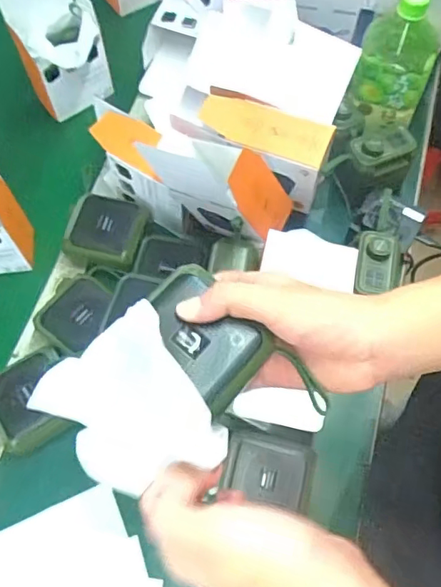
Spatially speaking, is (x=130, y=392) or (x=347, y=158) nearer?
(x=130, y=392)

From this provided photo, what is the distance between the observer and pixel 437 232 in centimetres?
151.8

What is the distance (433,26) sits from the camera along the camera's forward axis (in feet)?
2.04

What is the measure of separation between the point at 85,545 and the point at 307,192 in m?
0.46

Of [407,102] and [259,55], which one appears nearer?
[407,102]

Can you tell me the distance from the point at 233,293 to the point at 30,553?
40.5 cm

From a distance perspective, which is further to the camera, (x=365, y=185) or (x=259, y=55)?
(x=259, y=55)

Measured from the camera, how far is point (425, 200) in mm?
1416

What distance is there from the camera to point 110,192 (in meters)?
0.73

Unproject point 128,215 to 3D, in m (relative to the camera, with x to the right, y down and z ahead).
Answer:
(-0.112, -0.095, 0.647)

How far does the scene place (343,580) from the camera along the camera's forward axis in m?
0.26

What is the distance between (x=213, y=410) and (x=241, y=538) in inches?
3.08

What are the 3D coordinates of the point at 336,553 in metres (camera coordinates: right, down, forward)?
(0.062, 0.138, 0.281)

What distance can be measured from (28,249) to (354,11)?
0.54 meters

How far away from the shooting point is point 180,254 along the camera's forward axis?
0.63 m

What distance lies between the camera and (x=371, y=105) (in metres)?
0.68

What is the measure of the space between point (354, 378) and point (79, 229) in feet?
1.35

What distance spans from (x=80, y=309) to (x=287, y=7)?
1.586 feet

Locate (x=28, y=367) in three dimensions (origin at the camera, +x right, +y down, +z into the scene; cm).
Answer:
(-20.9, 8.1, 58.1)

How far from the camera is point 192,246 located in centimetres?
63.4

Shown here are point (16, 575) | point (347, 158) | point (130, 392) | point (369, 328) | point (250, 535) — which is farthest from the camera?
point (347, 158)

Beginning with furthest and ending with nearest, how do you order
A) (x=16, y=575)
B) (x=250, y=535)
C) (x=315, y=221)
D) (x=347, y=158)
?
(x=315, y=221) > (x=347, y=158) > (x=16, y=575) > (x=250, y=535)

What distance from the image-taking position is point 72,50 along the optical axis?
0.69 m
